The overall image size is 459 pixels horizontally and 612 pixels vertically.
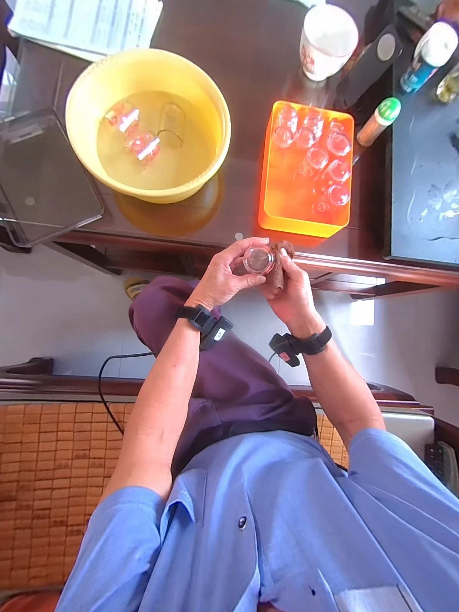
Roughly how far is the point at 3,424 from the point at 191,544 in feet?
1.895

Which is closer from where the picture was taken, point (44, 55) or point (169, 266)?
point (44, 55)

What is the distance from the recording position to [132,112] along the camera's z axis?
1.417ft

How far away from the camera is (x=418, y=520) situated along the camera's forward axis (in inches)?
7.43

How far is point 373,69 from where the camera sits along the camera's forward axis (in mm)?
441

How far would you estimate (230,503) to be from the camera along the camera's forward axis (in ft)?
0.789

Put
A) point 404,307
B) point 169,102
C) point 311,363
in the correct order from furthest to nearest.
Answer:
point 404,307
point 169,102
point 311,363

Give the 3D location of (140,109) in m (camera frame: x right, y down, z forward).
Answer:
(-0.192, -0.423, 0.439)

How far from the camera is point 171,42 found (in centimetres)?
49.6

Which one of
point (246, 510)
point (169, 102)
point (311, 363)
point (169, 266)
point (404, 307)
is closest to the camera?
point (246, 510)

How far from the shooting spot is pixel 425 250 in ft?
1.524

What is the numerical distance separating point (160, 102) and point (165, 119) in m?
0.047

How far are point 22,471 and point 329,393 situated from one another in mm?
721

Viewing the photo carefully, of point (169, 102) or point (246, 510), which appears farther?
point (169, 102)

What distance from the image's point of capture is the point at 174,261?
0.999 metres

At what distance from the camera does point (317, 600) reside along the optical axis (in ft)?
0.467

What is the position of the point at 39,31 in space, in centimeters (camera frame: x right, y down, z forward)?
(-42.0, -60.6, 45.3)

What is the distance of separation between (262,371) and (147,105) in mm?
622

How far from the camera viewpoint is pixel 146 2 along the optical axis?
0.491 meters

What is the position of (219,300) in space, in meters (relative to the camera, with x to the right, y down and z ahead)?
(-0.016, -0.009, 0.346)

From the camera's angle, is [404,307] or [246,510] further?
[404,307]

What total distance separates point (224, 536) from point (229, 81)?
0.862 meters

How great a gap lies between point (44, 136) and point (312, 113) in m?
0.620
